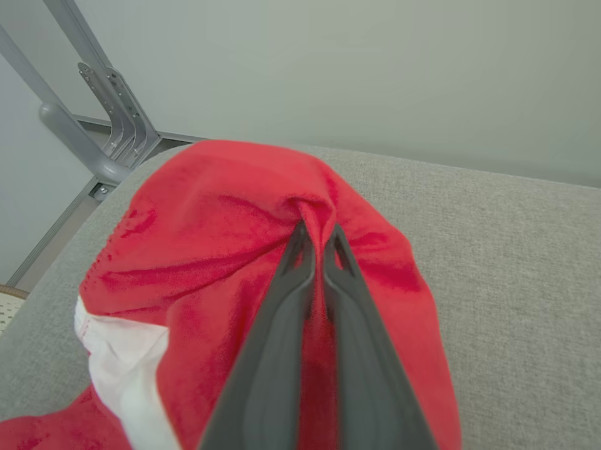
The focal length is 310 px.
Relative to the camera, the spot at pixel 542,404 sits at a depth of 0.119 meters.
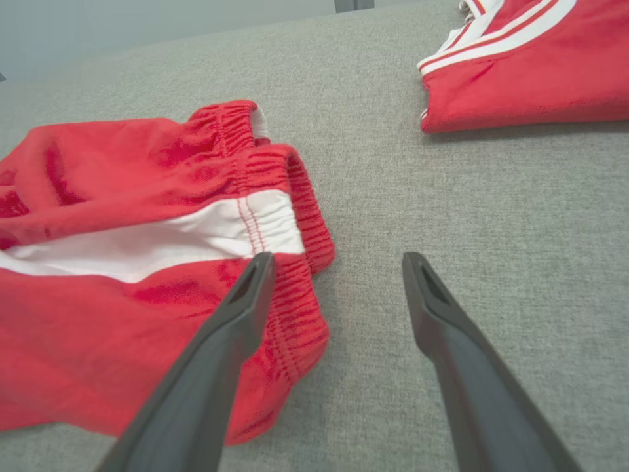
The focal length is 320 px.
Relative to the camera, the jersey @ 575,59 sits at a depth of 0.153 meters.
